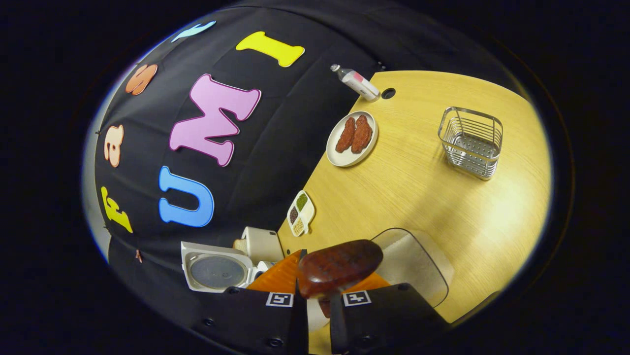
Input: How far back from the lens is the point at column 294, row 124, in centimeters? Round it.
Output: Relative to the camera, the point at column 294, row 124 sits at a depth of 62cm.
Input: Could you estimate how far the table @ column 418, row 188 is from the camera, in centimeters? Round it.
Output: Along the camera's viewing axis, the table @ column 418, row 188 is 28cm out.
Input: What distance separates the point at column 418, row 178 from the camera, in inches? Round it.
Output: Measured from the camera, the point at column 418, row 178 is 11in away.
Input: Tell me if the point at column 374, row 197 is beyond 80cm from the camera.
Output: no
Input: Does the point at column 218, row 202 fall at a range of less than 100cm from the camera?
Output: yes
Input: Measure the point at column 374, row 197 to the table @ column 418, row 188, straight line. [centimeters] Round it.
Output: As the crow flies, the point at column 374, row 197 to the table @ column 418, row 188 is 12cm.
